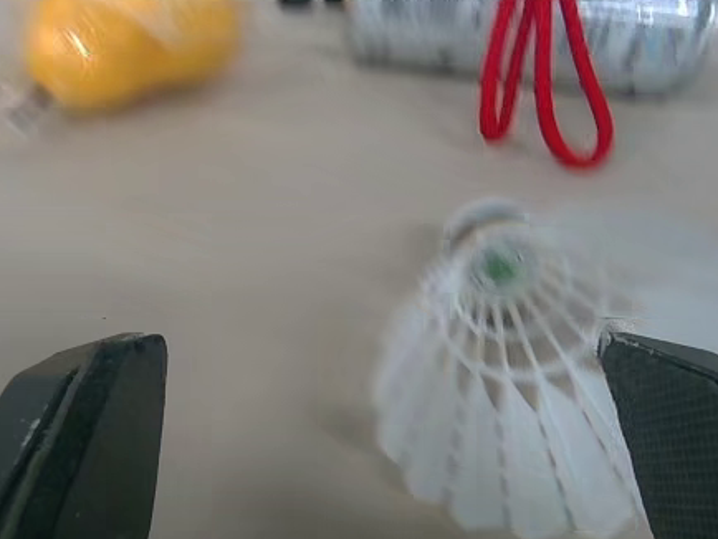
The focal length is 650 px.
Order the spot at [492, 321] and the spot at [465, 495] by distance to the camera: which is closest?

the spot at [465, 495]

Give the depth of the white shuttlecock seen at [500, 394] relative to the camera.

15.9 cm

I need to know: is the spot at [485, 450] over 9 cm from the camera?

yes

Which of the spot at [505, 316] and the spot at [430, 43] is at the front, depth-wise?

the spot at [505, 316]

From the camera's point of view, which is nearer: the spot at [680, 377] or the spot at [194, 22]?

the spot at [680, 377]

Could you tell me how far apart the spot at [680, 377] and the white shuttlecock seen at [500, 394] really are?

7.9 cm

How much is the distance from the spot at [465, 495] to the spot at [505, 316]?

5.9 cm

